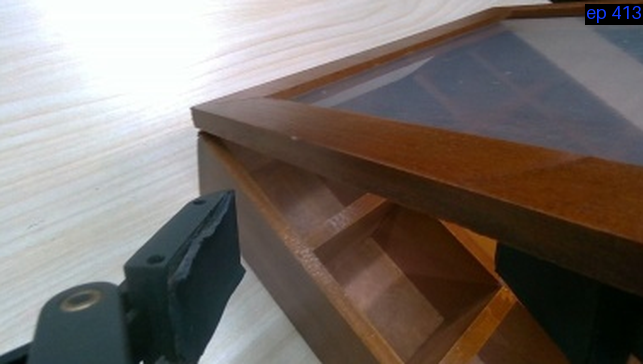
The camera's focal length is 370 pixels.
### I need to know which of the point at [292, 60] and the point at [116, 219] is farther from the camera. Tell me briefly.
Probably the point at [292, 60].

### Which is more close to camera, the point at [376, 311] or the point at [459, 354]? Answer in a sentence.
It looks like the point at [459, 354] is nearer.

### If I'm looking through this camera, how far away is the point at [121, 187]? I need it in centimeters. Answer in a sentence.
I'd estimate 19.0 centimeters.

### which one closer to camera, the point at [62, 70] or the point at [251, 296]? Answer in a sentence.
That's the point at [251, 296].

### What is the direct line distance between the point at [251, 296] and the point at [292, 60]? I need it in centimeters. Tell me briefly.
About 18.2 centimeters, straight-line.

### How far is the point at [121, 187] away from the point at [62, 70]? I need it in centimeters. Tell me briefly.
About 9.3 centimeters apart.

